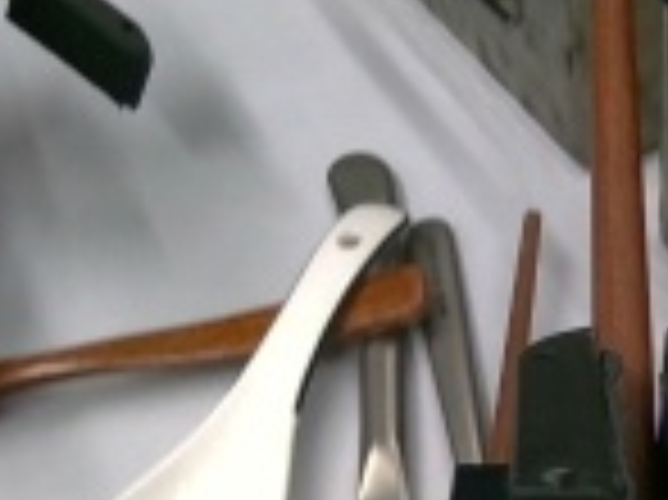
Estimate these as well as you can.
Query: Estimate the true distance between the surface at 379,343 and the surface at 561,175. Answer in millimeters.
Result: 79 millimeters.
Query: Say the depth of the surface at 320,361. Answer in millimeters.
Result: 254 millimeters.
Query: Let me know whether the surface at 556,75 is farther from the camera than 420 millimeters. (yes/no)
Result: No.
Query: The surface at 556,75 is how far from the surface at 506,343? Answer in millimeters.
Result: 78 millimeters.
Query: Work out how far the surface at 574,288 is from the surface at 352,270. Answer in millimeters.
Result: 57 millimeters.
